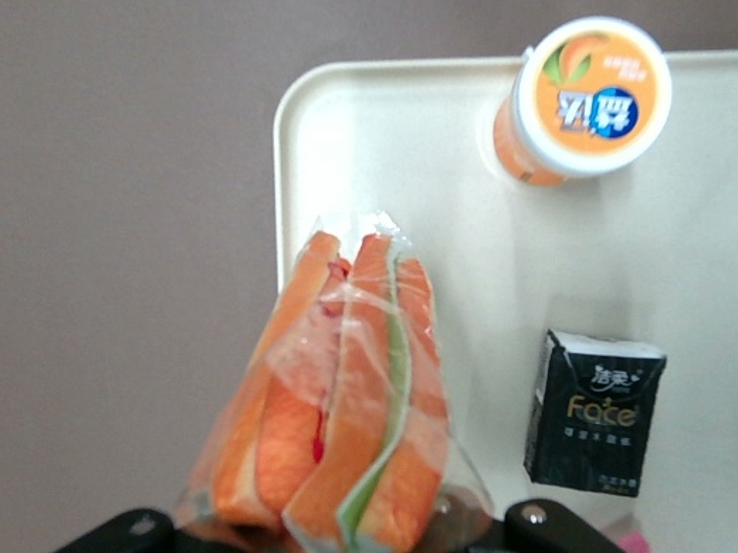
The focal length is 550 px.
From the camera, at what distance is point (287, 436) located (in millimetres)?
115

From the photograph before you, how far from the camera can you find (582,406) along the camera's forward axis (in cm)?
25.3

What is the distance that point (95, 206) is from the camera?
0.30m

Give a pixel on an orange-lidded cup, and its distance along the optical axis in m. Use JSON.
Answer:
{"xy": [585, 98], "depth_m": 0.190}

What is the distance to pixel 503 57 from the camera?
271 mm

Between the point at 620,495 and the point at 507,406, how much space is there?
6.6cm

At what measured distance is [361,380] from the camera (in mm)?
127

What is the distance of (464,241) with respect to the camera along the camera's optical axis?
0.28 m

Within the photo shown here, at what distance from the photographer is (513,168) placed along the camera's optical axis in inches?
10.39

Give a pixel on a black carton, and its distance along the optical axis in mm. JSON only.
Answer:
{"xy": [596, 413], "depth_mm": 252}

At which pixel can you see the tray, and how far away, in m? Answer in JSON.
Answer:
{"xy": [720, 282], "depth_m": 0.271}

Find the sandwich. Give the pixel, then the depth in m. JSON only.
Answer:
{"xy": [348, 399], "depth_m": 0.122}

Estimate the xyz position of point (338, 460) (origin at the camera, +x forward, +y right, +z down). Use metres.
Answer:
(0.109, -0.006, 0.037)

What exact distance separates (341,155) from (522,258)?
4.21 inches

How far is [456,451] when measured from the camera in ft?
0.42

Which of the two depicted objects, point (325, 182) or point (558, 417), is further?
point (325, 182)

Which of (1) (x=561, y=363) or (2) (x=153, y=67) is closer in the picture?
(1) (x=561, y=363)

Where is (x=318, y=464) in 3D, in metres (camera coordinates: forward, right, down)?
(0.110, -0.010, 0.038)

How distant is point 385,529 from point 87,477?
0.28 m

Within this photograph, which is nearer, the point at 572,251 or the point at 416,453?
the point at 416,453

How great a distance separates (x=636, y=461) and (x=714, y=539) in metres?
0.08
